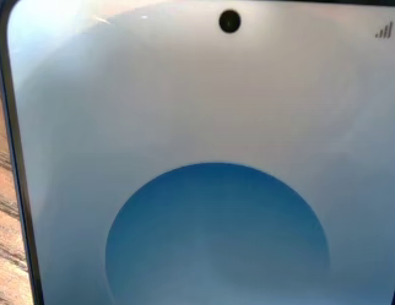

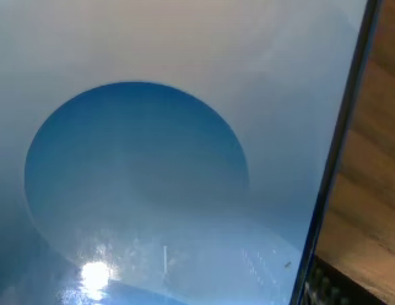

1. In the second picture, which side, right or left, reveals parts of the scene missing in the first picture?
right
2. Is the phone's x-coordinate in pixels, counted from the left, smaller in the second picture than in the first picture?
yes
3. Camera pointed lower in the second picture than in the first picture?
yes
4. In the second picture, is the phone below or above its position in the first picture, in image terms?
above
